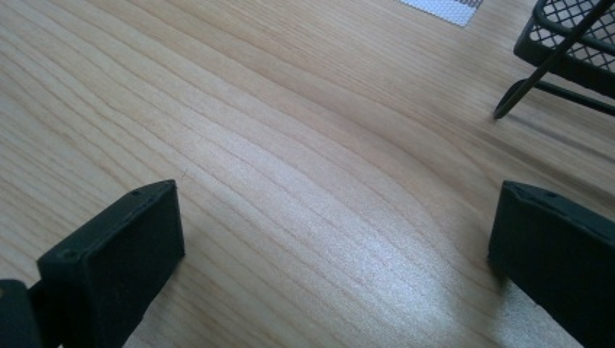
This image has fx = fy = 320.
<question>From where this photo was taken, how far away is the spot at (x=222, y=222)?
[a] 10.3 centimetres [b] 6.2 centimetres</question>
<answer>[a] 10.3 centimetres</answer>
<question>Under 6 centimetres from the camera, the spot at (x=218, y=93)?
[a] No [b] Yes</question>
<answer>[a] No</answer>
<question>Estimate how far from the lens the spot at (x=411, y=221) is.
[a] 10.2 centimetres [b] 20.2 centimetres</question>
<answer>[a] 10.2 centimetres</answer>
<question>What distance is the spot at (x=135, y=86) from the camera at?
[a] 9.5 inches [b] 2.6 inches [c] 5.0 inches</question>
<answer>[c] 5.0 inches</answer>
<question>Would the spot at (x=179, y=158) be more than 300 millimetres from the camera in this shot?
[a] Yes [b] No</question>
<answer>[b] No</answer>
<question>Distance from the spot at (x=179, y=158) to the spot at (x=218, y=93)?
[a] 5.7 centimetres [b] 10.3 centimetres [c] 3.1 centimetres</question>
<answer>[c] 3.1 centimetres</answer>
